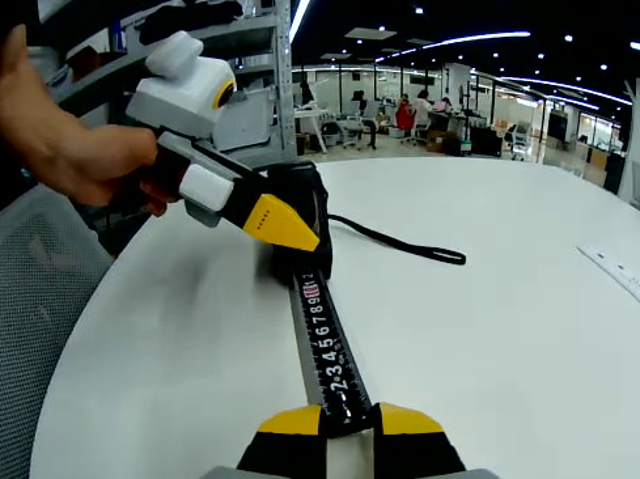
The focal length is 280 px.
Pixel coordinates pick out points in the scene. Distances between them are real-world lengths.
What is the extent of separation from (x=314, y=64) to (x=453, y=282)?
668.6 cm

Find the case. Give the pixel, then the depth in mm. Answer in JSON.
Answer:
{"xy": [318, 257], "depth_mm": 204}

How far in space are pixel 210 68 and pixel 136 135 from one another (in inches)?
2.67

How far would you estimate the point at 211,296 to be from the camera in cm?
21.5

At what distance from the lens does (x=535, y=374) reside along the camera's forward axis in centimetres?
11.4

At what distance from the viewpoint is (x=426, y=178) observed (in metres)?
0.452

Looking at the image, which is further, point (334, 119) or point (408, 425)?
point (334, 119)

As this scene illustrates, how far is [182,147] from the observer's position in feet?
0.533

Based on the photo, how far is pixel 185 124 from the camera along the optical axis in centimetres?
16.6

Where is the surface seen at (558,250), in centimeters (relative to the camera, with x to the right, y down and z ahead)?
(26.8, 0.3, 22.9)

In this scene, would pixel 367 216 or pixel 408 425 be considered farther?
pixel 367 216

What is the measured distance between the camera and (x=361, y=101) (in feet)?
17.145

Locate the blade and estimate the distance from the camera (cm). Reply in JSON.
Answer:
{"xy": [327, 357], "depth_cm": 13.5}

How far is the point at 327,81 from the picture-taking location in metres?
5.557

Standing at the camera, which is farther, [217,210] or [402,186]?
[402,186]

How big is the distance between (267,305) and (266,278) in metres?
0.036

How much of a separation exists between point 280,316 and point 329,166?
0.415m

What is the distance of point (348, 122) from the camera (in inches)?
175.56

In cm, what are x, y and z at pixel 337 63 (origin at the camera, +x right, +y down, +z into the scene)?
(25.3, -409.9, 547.7)
